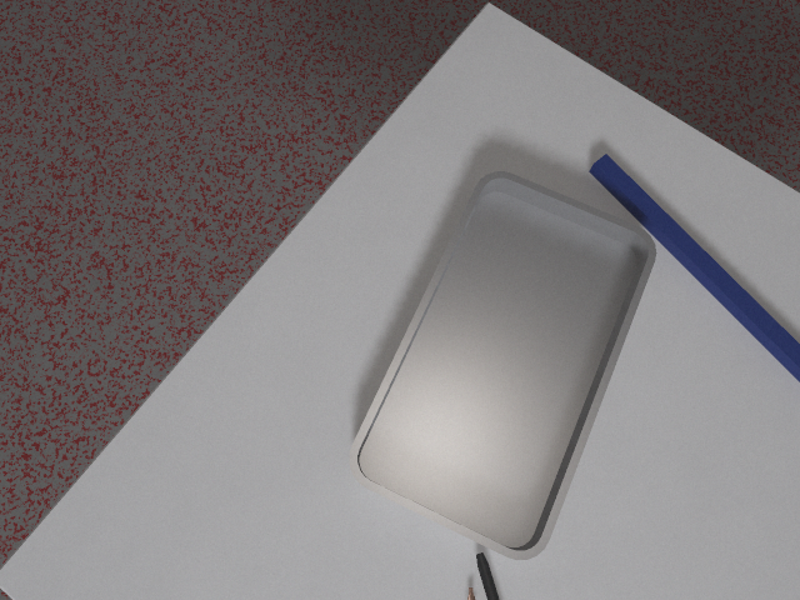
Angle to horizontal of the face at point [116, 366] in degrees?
Around 0°.
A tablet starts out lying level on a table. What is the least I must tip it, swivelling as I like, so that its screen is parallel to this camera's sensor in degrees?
Around 16°.
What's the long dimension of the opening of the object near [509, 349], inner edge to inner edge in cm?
Around 22.6cm.
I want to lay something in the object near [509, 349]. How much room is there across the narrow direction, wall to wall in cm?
Around 12.2cm.
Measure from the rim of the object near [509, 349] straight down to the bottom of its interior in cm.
Around 2.2cm.
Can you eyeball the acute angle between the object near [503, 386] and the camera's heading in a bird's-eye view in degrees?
Around 24°.
